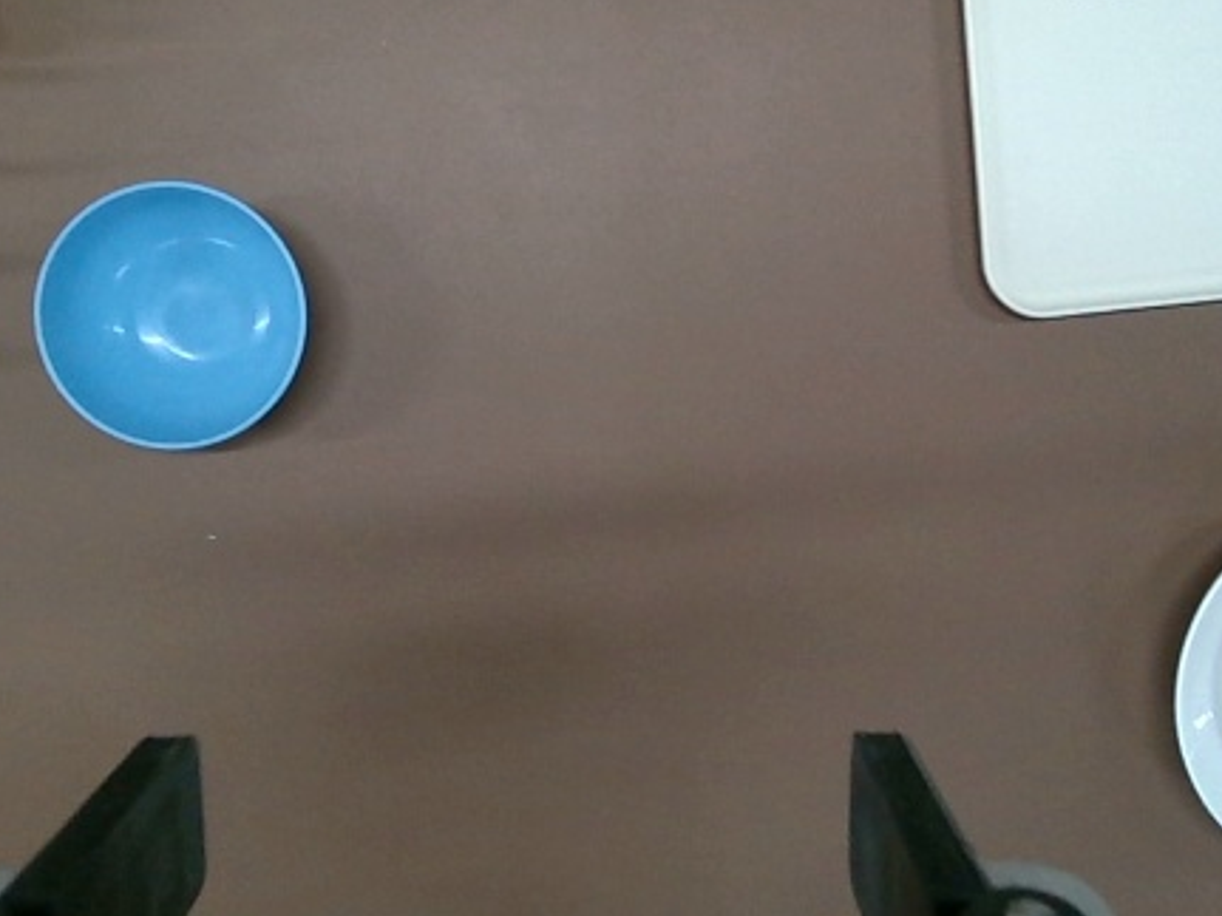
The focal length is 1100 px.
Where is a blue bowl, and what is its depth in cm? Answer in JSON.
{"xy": [171, 293], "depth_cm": 58.0}
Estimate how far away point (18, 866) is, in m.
0.608
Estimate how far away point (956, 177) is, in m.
0.614
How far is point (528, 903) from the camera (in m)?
0.622
